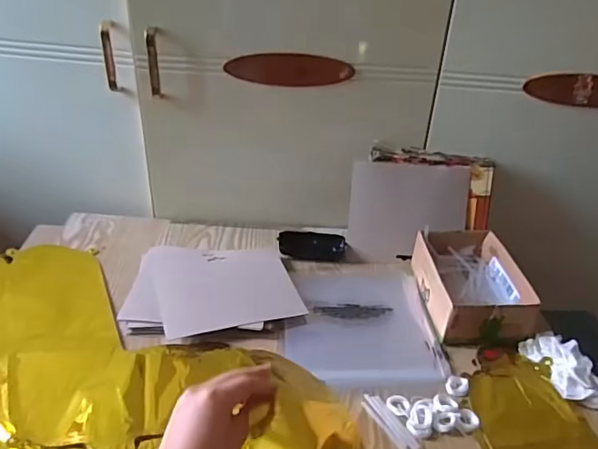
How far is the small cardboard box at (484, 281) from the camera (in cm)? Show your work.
Opposite edges: (418, 289), (535, 290)
Actual size: about 16.9 cm
Apparent size = sqrt((535 - 418)^2 + (290 - 289)^2) = 117 px
Focal length: about 520 px
Depth = focal length * actual size / apparent size = 520 * 16.9 / 117 = 75.1 cm
